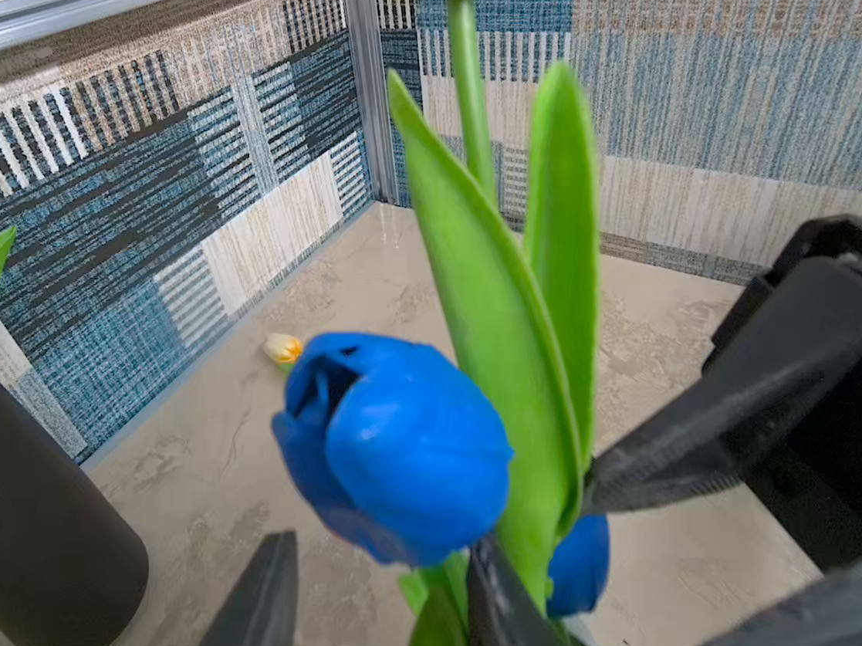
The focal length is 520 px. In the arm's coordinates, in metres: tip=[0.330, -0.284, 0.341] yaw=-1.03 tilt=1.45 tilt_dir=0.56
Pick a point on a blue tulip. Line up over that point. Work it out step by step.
Blue tulip: at (392, 437)
Going straight down, the gripper lands at: (371, 563)
Error right in the image ≈ 0.008 m
Error up in the image ≈ -0.002 m
Image right, in the arm's axes = (cos(yaw), sin(yaw)) = (cos(-1.03), sin(-1.03)) = (0.515, -0.857)
Image up, in the arm's axes = (-sin(yaw), cos(yaw)) = (0.857, 0.515)
Move = error right * image right + error up * image up = 0.008 * (0.515, -0.857) + (-0.002) * (0.857, 0.515) = (0.002, -0.008) m
New position = tip + move = (0.330, -0.284) + (0.002, -0.008) = (0.332, -0.292) m
Length of the move = sqrt(0.002^2 + (-0.008)^2) = 0.008 m
Lined up already (within 0.02 m)? 0.008 < 0.02, so yes
